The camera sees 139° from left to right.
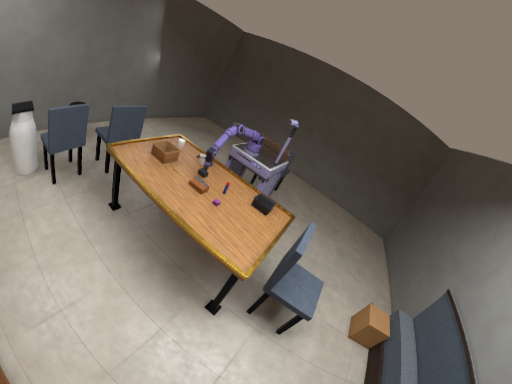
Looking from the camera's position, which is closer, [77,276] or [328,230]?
[77,276]

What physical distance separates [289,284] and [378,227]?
4.357m

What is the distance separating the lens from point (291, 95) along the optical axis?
16.440 ft

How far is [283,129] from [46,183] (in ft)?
16.985

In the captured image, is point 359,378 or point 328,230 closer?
point 359,378

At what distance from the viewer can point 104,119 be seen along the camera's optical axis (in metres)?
3.373

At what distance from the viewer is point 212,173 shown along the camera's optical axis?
2.108 metres

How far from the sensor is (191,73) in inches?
181.96

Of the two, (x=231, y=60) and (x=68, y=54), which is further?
(x=231, y=60)

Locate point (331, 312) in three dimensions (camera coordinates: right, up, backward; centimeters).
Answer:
(93.4, -149.0, -220.7)

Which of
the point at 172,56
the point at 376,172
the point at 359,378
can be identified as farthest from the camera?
the point at 376,172

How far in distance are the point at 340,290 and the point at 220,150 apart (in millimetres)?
3711

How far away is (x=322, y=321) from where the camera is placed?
2043 millimetres

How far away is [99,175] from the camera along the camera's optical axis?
228.0 centimetres

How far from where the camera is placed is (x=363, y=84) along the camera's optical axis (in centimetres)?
414.3

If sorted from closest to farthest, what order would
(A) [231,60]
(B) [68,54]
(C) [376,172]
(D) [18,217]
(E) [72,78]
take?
(D) [18,217], (B) [68,54], (E) [72,78], (C) [376,172], (A) [231,60]

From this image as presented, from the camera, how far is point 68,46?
1.801 metres

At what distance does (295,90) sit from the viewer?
4926mm

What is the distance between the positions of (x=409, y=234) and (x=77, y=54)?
7.169 m

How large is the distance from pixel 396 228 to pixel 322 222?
7.391ft

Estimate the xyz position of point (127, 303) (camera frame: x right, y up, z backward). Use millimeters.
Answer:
(-1051, -912, -1338)

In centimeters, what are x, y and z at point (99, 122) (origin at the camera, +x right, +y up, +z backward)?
(-314.9, 139.8, -327.9)

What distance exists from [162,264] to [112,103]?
3.517 m
